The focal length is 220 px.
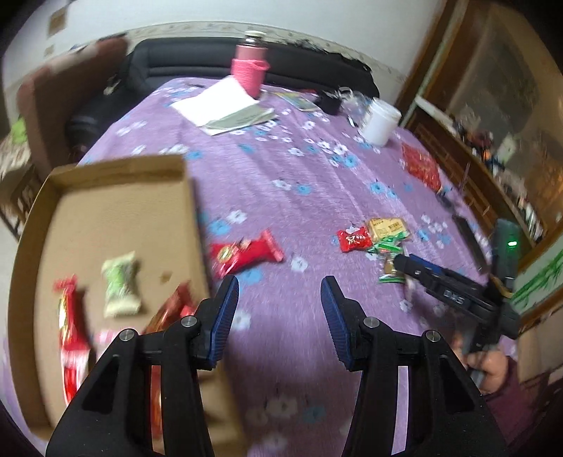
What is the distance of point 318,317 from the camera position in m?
0.197

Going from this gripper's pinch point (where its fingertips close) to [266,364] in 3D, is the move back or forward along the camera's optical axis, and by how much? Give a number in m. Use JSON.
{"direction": "forward", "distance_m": 0.029}

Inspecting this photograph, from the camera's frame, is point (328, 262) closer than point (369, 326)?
No

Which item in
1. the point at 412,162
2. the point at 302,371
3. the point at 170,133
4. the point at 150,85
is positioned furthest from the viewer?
the point at 150,85

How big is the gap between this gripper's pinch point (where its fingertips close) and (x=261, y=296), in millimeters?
75

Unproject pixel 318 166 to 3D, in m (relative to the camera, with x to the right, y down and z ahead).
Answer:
(0.066, -0.104, 0.346)

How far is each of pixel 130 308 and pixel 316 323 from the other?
168mm

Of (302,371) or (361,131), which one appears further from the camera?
(361,131)

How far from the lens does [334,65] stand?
1174 mm

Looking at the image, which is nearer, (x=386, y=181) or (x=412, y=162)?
(x=386, y=181)

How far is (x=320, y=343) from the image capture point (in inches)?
7.11

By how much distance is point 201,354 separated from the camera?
6.3 centimetres

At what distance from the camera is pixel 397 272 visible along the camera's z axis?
0.235 m

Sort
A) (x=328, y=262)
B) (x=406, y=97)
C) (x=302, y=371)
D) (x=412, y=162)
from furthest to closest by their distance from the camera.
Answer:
(x=406, y=97), (x=412, y=162), (x=328, y=262), (x=302, y=371)

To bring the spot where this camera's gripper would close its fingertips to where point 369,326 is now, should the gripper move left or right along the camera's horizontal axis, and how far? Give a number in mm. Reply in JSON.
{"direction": "right", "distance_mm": 35}

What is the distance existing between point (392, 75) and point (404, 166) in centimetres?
162.0

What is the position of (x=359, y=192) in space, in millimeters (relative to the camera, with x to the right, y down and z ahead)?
(132, -61, 336)

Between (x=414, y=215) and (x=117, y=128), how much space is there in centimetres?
57.8

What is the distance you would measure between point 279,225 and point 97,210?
0.742ft

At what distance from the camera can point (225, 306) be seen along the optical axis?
0.092 m

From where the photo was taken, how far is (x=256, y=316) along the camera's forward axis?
18.5 cm

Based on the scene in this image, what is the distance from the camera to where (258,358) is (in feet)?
0.529

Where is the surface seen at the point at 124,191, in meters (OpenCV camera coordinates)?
(-0.193, -0.047, 0.218)

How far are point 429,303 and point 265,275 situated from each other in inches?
9.08

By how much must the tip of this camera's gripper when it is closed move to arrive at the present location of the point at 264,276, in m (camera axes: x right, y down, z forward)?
(-0.014, 0.012, 0.081)

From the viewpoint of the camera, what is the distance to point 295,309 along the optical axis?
197mm

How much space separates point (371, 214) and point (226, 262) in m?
0.229
